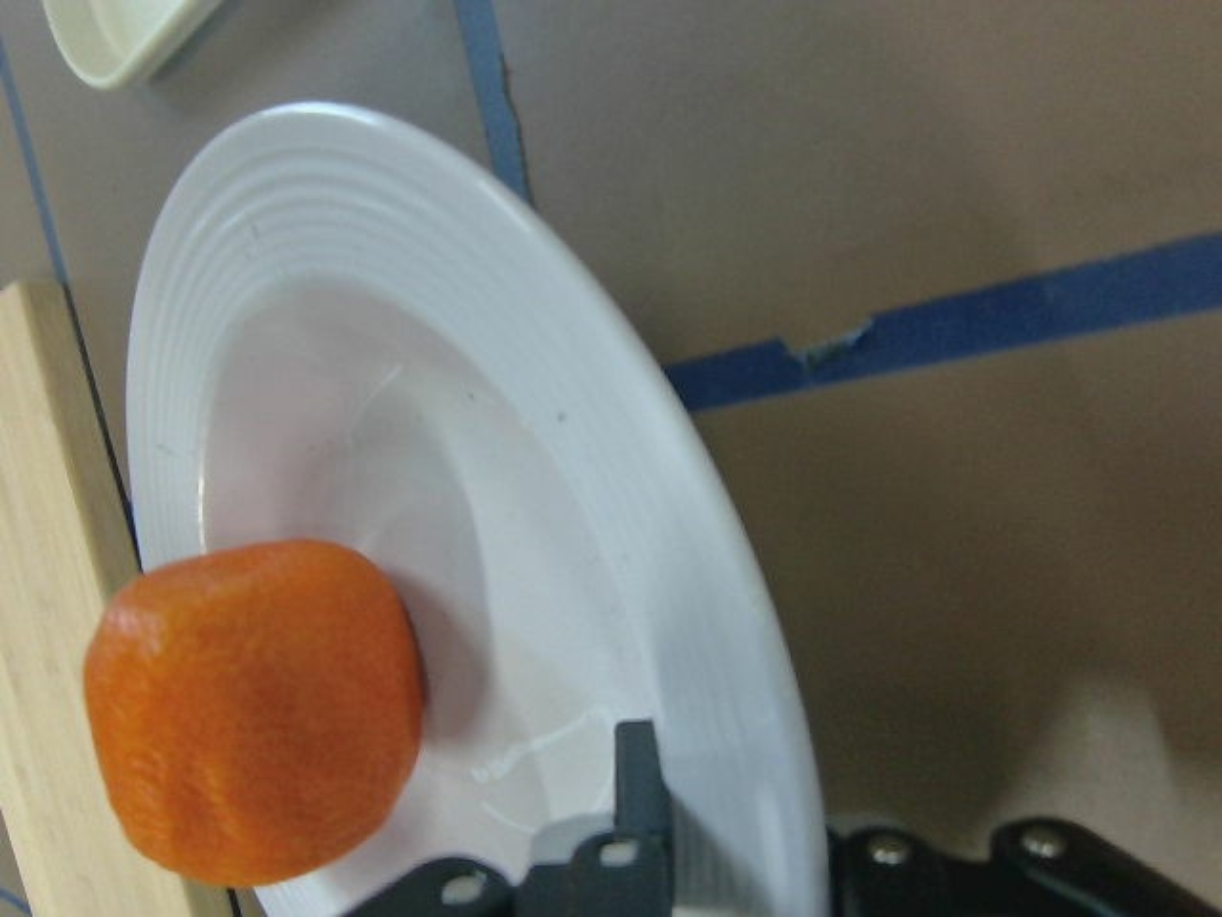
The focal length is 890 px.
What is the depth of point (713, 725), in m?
0.117
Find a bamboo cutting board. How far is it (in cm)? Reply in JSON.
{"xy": [65, 543], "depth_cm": 36.5}
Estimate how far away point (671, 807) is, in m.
0.126
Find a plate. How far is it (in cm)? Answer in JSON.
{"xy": [375, 363], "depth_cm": 18.7}
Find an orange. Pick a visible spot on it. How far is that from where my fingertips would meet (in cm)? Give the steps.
Where the fingertips would meet: pixel (680, 778), depth ≈ 16.0 cm
Orange: pixel (252, 673), depth ≈ 18.0 cm
Forward = object depth - fingertip depth = 18.0 - 16.0 = 2.0 cm
Right of the fingertips ≈ -8.5 cm
Down from the fingertips ≈ -1.4 cm
Straight-line distance = sqrt(forward^2 + right^2 + down^2) = sqrt(2.0^2 + (-8.5)^2 + (-1.4)^2) = 8.8 cm
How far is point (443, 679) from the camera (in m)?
0.216
